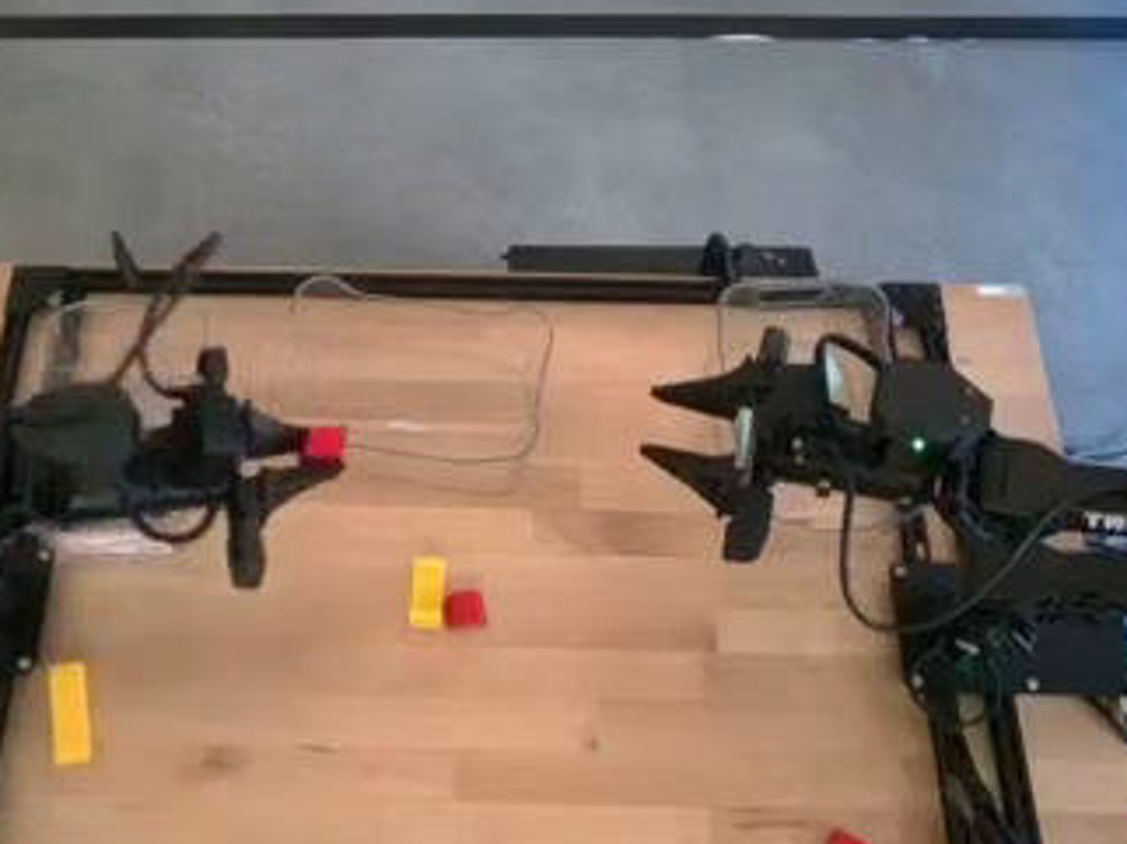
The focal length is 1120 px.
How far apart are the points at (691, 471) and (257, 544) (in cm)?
32.7
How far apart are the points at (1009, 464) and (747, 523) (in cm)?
19.5
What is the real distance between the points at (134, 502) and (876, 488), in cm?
54.0
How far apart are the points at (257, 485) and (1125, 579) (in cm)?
66.1
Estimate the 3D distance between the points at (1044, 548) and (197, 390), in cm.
68.2
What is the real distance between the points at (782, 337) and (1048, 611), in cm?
31.5
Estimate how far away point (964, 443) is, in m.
0.77
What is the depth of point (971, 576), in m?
0.93
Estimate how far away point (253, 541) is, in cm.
79.0
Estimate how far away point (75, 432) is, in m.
0.72
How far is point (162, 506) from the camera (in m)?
0.81
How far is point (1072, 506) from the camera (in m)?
0.77
